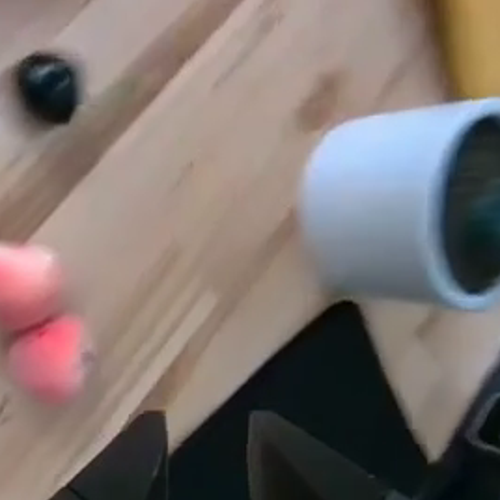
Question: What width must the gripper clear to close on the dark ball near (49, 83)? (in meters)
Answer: The dark ball near (49, 83): about 0.021 m.

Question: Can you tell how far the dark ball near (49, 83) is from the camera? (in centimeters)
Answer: I'd estimate 20.8 cm.

